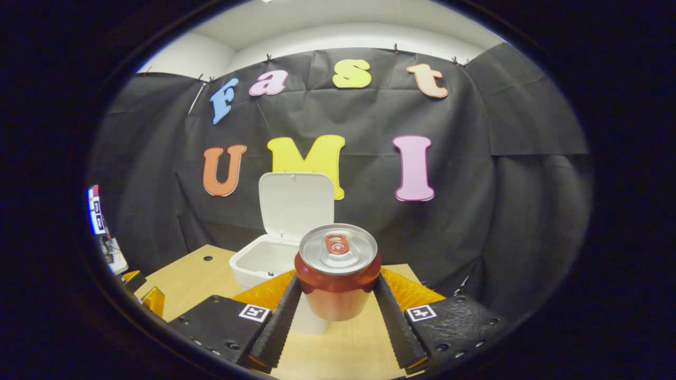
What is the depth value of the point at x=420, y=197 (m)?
0.62
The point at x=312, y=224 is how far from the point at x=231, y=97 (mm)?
1007
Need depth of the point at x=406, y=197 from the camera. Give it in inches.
25
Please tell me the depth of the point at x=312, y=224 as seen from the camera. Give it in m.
0.42
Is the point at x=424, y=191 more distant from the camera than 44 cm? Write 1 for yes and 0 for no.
1
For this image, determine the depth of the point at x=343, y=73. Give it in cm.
65
